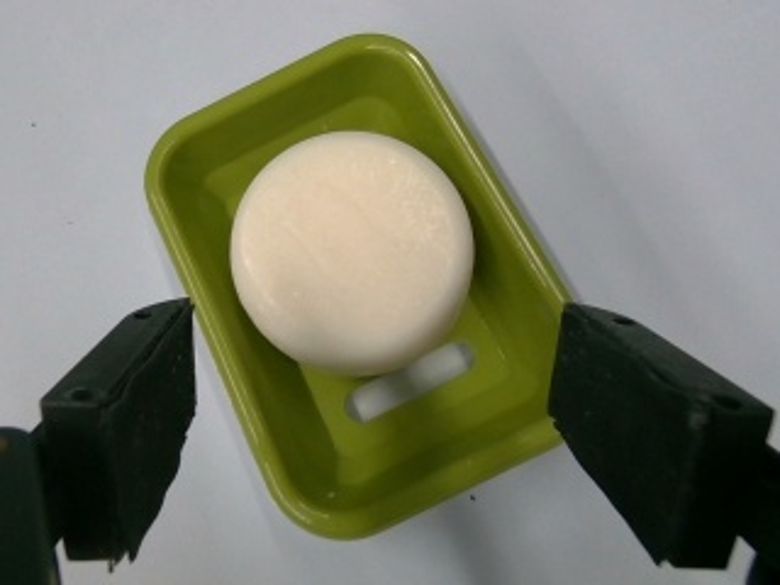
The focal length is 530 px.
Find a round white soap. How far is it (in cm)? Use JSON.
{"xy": [352, 249], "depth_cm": 13.4}
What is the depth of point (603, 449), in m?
0.08
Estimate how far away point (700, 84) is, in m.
0.18
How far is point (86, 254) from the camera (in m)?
0.19
